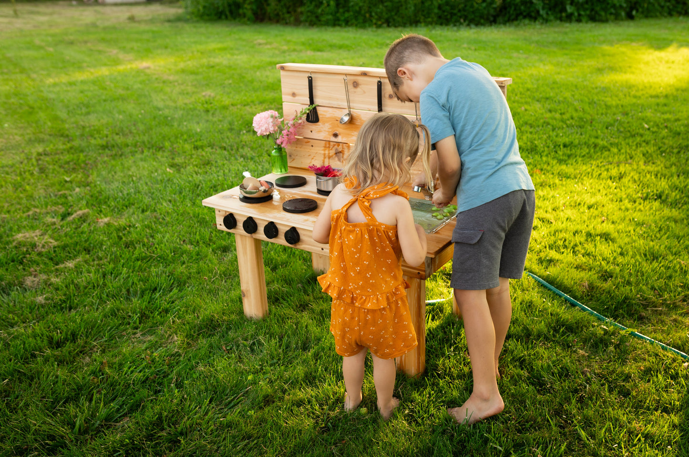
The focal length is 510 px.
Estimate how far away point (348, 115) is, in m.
3.070
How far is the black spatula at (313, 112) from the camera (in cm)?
323.2
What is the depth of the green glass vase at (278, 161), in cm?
325.2
